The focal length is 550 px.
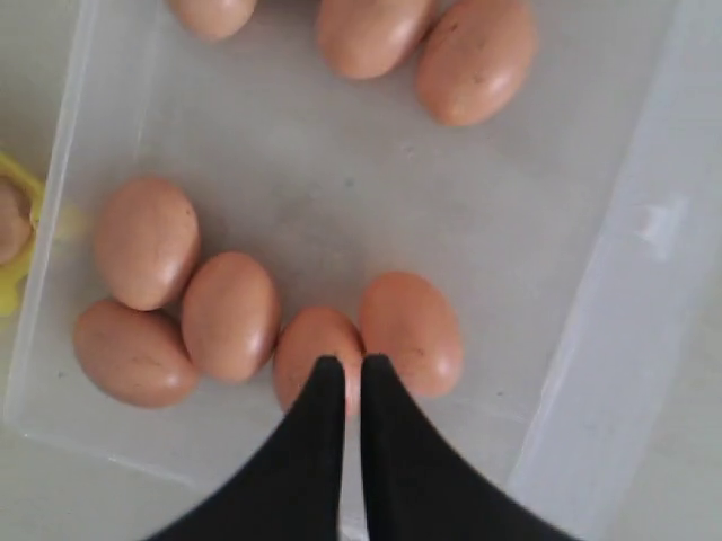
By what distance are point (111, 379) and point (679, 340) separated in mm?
269

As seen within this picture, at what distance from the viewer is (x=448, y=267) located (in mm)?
277

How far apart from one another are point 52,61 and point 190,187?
85 millimetres

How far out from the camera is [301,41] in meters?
0.261

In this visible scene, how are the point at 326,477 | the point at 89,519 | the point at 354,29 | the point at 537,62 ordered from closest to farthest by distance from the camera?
the point at 326,477 → the point at 354,29 → the point at 537,62 → the point at 89,519

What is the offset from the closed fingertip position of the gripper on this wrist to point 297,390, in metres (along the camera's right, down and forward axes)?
(-0.026, 0.028, 0.114)

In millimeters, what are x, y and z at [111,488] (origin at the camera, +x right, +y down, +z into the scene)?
(-133, 129, 301)

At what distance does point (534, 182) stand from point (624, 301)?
0.248 ft

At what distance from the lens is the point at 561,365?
0.933 ft

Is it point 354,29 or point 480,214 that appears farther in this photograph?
point 480,214

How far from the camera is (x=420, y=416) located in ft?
0.306

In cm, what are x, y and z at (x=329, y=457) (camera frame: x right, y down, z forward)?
(-0.4, 3.0, 8.1)

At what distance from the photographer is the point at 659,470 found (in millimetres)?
294

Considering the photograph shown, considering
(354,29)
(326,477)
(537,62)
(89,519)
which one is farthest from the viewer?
(89,519)

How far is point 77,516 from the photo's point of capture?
0.304m

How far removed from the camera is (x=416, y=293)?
0.777ft

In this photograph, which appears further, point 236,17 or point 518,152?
point 518,152

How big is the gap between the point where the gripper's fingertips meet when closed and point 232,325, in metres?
0.127

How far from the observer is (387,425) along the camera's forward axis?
89 mm

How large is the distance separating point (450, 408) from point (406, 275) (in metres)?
0.087

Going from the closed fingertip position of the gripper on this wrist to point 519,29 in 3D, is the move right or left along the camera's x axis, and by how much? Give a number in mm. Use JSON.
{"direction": "right", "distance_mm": 62}

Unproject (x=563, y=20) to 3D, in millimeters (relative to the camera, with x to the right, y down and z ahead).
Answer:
(94, -104, 258)

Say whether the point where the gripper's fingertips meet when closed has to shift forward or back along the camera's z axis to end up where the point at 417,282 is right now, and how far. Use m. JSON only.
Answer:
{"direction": "forward", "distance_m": 0.123}

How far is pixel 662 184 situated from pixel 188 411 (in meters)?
0.262

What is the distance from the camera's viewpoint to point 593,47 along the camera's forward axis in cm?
25.9

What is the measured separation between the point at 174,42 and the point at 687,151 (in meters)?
0.247
